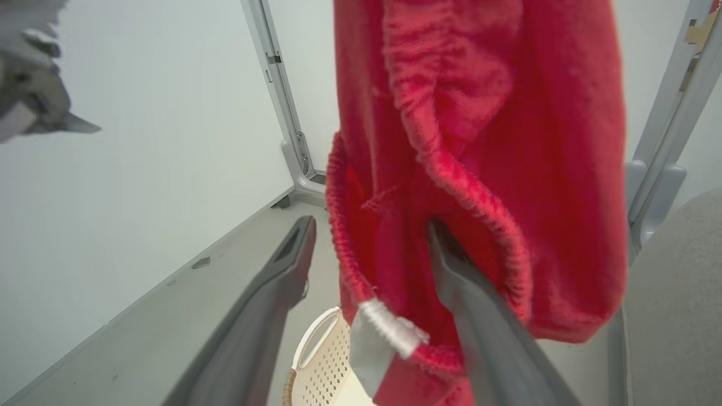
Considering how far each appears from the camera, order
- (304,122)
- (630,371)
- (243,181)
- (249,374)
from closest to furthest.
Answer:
1. (249,374)
2. (630,371)
3. (243,181)
4. (304,122)

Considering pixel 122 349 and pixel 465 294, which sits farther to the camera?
pixel 122 349

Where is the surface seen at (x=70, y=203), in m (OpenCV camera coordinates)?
(-0.575, 0.003, 0.528)

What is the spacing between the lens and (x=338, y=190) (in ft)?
0.349

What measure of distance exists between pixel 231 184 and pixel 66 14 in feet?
1.570

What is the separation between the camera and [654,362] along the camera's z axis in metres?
0.308

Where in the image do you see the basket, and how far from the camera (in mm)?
[322, 361], 451 mm

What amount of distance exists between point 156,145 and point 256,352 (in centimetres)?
74.5

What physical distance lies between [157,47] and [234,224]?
0.489 meters

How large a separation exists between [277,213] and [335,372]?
0.677 meters

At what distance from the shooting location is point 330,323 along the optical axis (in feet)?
1.534

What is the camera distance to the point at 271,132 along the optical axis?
890 millimetres

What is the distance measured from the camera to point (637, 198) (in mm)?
597

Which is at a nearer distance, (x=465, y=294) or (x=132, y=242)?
(x=465, y=294)

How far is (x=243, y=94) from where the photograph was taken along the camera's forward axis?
783 millimetres

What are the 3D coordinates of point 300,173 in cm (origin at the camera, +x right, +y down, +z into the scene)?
(-21.3, -10.1, 99.9)

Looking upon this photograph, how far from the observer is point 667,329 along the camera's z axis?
30.3 cm

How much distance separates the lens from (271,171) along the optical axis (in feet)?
3.040
